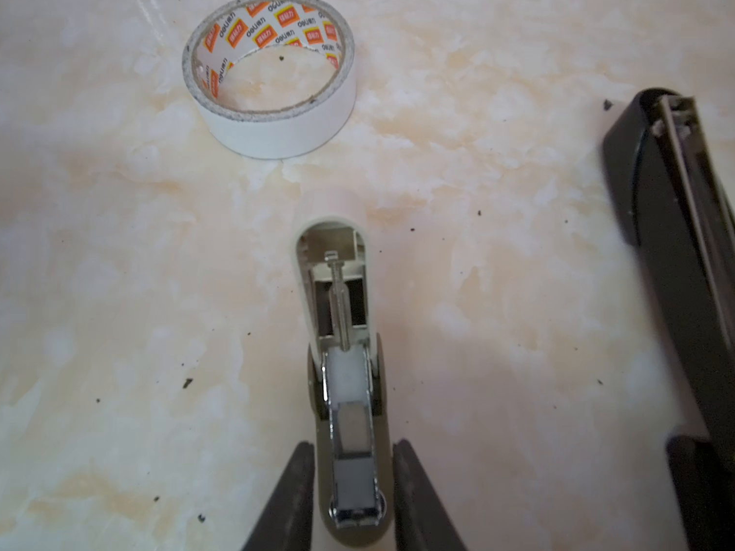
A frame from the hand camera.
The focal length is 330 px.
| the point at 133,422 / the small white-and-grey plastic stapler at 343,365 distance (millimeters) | 95 |
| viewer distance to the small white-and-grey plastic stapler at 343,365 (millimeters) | 109 |
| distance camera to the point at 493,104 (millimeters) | 187 |
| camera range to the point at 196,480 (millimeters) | 123 |
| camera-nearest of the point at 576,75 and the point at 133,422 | point at 133,422 |
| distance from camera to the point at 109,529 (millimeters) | 117 |
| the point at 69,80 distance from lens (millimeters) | 193 |
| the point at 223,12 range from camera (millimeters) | 176 |
